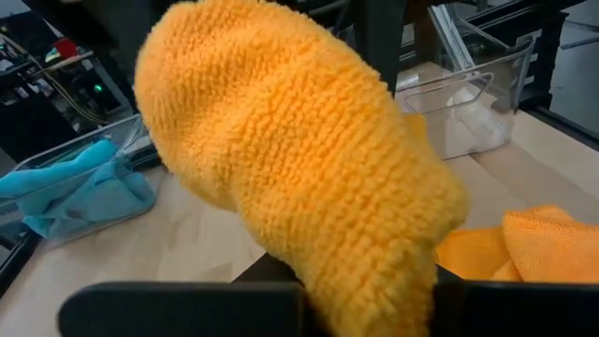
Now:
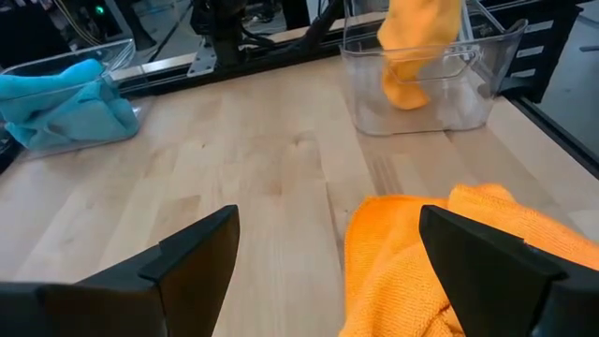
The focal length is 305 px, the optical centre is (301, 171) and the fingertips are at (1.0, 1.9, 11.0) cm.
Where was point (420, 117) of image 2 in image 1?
[441, 146]
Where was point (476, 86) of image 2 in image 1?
[489, 105]
